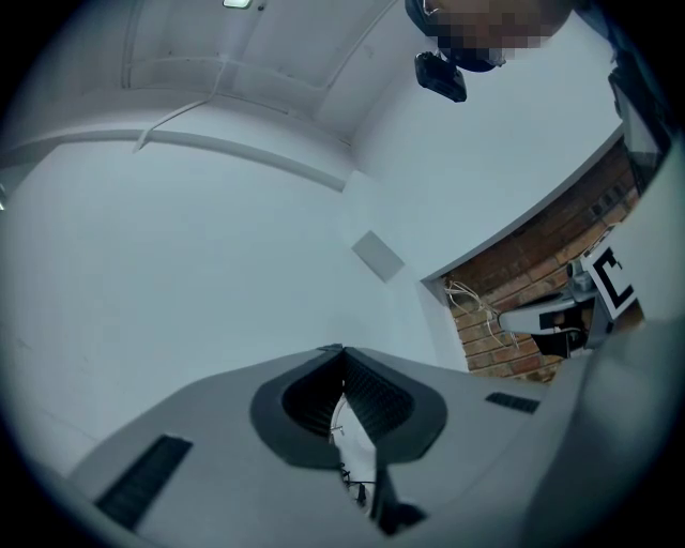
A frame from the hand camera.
How far into the scene is the spot at (429,363), counting from the camera? A rough figure will do.
Answer:
Approx. 48 cm
Guess how far the spot at (231,174) is from the lens. A rough figure will do.
Answer:
Approx. 58 cm
Depth order question: does the spot at (368,174) come after the spot at (356,306) going away from the camera?
Answer:
Yes
camera to the spot at (209,325) distance pls
A rough figure will do.
Answer:
Approx. 33 cm
Give an estimate of the distance between the spot at (457,217) and the spot at (209,325). A rough figure will do.
Answer:
Approx. 86 cm
Quick sanity check: the spot at (368,149) more than 200 cm out from the camera?
Answer:
No
How far from the spot at (231,174) is the spot at (368,174)? A rough figure will do.
Answer:
Approx. 88 cm
